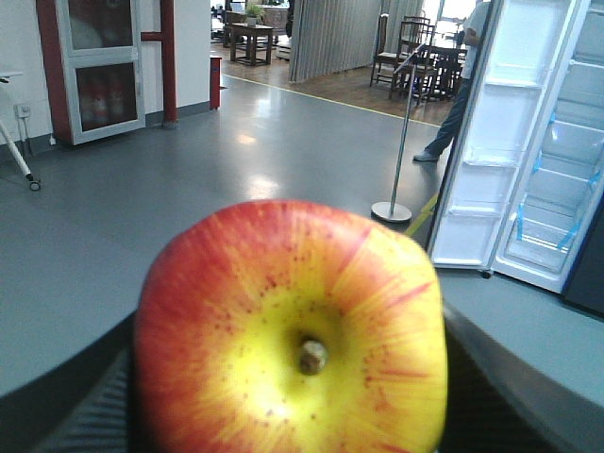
Input: How far is pixel 335,377 from me, looking through this camera? (Unit: cm) No need to be exact. Digits only.
Output: 9
Input: What is the depth value of pixel 178,214? (Unit: cm) No need to be exact. Digits only.
Output: 290
Input: Estimate the camera's range to pixel 542,90. (Unit: cm) No need to be exact. Digits only.
Output: 211
Input: Given 300 cm, is pixel 17,248 nearer the camera than that?
Output: Yes
Input: Checking: how far is pixel 198,254 from my camera right now? (Unit: cm) No need to be exact. Digits only.
Output: 9
Input: What depth would a depth sensor at the camera report for pixel 267,183? (Unit: cm) No need to be exact. Digits only.
Output: 348
